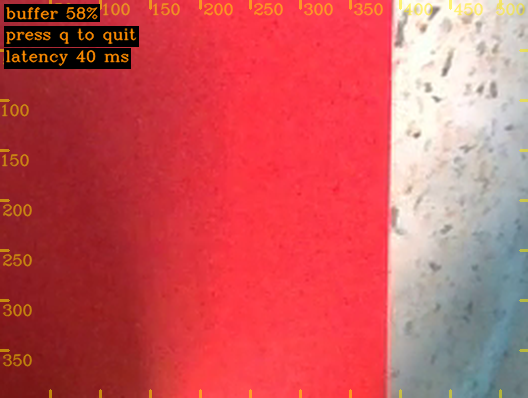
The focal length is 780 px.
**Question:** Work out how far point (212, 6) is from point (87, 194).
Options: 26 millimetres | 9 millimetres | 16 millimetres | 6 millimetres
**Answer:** 26 millimetres

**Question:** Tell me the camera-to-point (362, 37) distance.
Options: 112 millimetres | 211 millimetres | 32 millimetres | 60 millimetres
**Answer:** 112 millimetres

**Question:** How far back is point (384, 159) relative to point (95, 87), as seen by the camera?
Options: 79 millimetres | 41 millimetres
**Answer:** 41 millimetres

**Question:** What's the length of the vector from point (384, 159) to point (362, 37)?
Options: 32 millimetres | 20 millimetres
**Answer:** 20 millimetres

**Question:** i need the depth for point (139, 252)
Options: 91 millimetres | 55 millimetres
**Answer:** 91 millimetres

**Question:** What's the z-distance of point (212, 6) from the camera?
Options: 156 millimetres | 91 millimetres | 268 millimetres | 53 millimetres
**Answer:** 91 millimetres

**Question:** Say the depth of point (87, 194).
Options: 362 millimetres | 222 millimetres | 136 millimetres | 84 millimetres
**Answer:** 84 millimetres

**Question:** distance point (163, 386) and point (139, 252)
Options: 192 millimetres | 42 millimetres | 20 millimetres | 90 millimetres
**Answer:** 20 millimetres

